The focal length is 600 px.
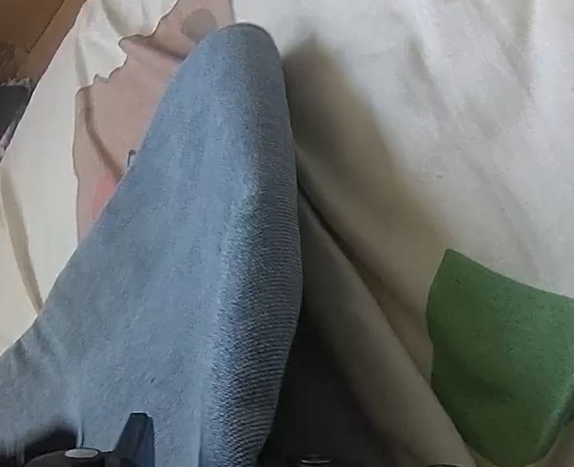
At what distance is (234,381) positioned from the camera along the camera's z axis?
11.6 centimetres

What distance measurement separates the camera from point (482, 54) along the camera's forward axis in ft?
0.53

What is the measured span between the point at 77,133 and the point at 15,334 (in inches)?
7.12

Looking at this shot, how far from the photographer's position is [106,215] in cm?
25.7

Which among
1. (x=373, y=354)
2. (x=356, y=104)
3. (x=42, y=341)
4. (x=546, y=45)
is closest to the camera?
(x=546, y=45)

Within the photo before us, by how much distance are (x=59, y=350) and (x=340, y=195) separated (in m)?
0.19

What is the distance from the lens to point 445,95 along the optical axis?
0.557 feet

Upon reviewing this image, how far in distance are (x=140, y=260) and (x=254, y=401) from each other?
0.444 ft

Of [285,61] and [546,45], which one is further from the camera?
[285,61]

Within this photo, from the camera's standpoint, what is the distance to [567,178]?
13.5 cm

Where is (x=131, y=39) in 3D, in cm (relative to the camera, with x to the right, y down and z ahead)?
(-9.1, -11.9, 34.2)

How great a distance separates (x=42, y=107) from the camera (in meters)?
0.49

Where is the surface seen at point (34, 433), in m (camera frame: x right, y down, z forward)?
(-0.155, 0.123, 0.331)

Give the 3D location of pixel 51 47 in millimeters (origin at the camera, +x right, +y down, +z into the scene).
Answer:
(-248, -207, 594)

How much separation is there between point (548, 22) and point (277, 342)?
110 millimetres

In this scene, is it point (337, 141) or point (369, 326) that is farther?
point (337, 141)

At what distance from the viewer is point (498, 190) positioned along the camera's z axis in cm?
15.2

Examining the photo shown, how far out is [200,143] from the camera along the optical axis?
19.9cm

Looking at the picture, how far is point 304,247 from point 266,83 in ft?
0.18

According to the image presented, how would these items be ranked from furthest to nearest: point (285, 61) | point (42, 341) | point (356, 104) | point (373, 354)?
1. point (42, 341)
2. point (285, 61)
3. point (356, 104)
4. point (373, 354)

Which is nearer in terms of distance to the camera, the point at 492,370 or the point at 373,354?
the point at 492,370

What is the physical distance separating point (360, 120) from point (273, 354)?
10.0cm

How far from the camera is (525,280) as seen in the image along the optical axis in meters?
0.14
